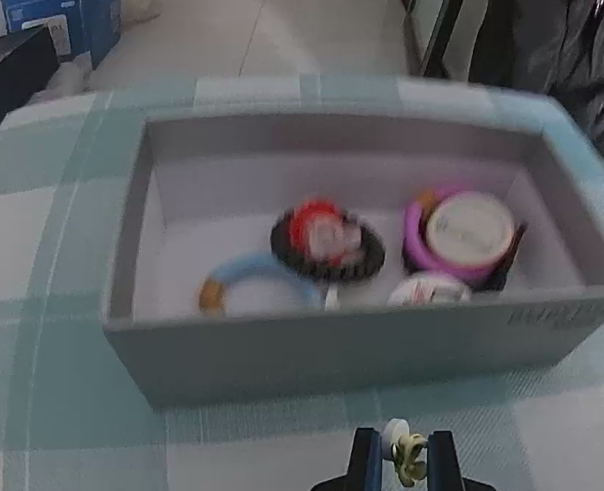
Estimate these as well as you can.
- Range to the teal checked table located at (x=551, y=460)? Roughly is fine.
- Approximately 0.15 m
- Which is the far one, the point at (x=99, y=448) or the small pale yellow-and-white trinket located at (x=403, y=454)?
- The point at (x=99, y=448)
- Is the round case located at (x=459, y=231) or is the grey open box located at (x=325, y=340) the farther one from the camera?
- The round case
